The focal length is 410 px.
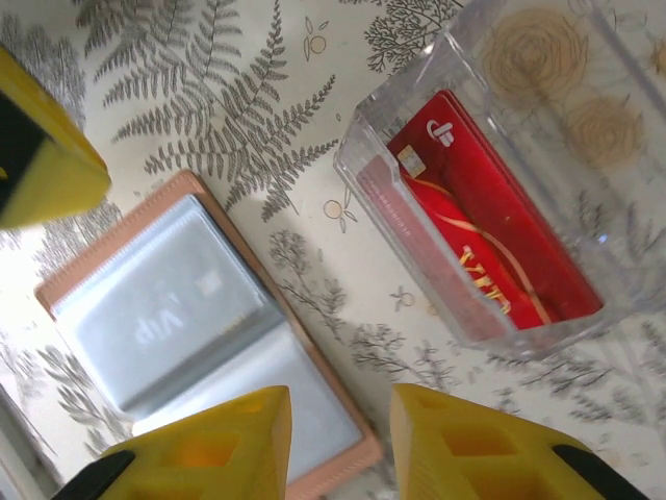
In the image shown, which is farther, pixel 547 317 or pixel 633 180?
pixel 633 180

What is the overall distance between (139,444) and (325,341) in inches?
4.99

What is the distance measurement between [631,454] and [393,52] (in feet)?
0.658

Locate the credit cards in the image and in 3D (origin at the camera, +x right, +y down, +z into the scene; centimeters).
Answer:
(489, 240), at (5.2, -0.3, 13.7)

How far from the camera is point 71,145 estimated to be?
0.467ft

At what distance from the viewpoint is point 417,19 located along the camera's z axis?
0.173 meters

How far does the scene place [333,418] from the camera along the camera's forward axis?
17.9 cm

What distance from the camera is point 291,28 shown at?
181 millimetres

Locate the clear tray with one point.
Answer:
[583, 115]

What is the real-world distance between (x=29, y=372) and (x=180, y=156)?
143 millimetres

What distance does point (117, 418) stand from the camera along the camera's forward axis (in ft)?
0.684

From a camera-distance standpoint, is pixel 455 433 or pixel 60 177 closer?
pixel 455 433

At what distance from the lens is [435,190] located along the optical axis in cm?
14.4

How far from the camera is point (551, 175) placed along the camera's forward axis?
0.168 m

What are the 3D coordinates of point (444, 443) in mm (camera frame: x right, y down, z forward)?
(17, 31, 65)

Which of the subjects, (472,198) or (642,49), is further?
(642,49)

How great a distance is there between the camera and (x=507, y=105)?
6.66 inches

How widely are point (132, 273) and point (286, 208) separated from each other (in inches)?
3.04

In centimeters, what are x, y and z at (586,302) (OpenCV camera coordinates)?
(7.9, 1.7, 12.6)
